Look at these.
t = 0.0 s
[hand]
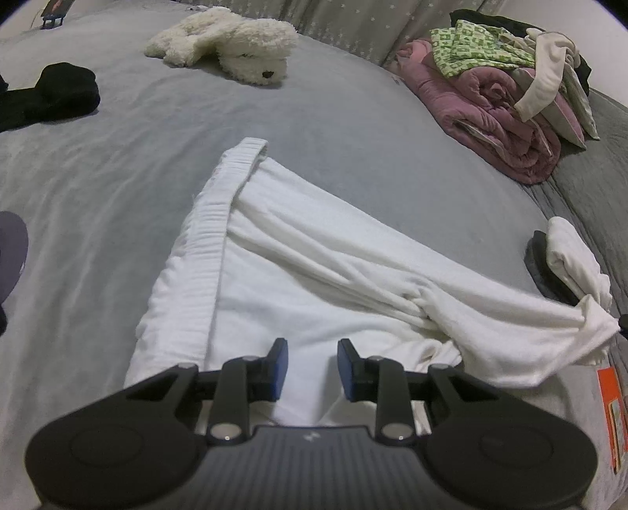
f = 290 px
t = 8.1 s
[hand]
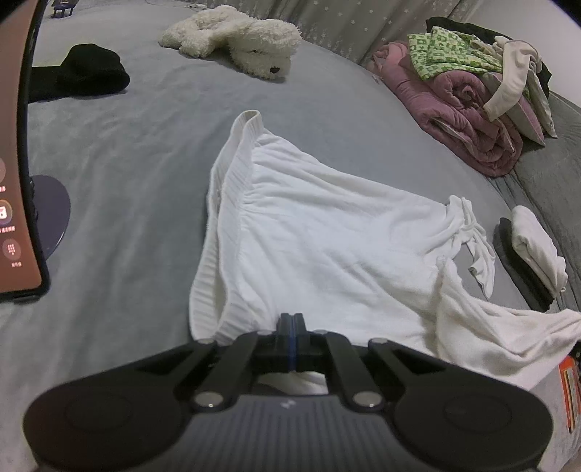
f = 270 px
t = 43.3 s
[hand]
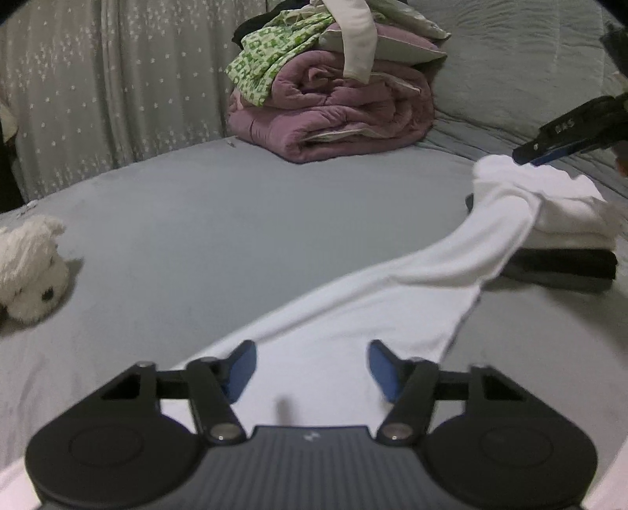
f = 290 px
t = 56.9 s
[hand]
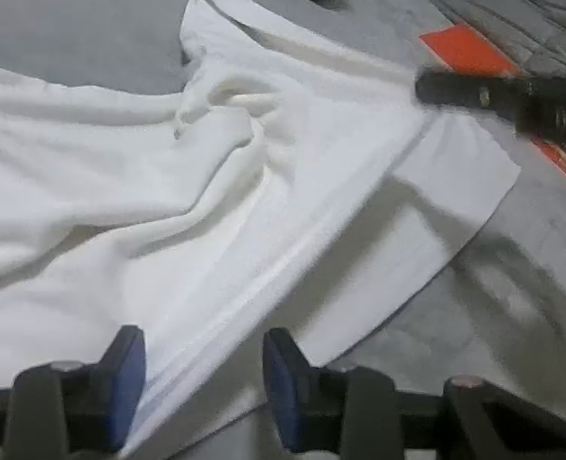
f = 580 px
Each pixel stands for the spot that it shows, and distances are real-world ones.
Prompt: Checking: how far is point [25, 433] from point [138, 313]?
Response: about 87 millimetres

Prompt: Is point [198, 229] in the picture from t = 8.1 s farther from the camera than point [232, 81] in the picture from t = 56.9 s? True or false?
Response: false

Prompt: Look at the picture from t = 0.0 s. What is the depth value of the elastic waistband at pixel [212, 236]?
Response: about 166 millimetres

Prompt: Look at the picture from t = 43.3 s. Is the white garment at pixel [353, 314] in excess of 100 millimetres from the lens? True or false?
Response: true

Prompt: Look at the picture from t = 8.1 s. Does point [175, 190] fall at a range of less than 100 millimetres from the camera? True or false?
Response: false

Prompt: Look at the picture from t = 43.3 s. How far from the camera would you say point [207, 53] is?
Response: about 1470 millimetres

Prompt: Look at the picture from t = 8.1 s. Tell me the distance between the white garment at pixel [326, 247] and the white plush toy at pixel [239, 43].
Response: about 393 millimetres

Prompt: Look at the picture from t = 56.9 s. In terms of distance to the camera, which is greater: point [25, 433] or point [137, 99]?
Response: point [137, 99]

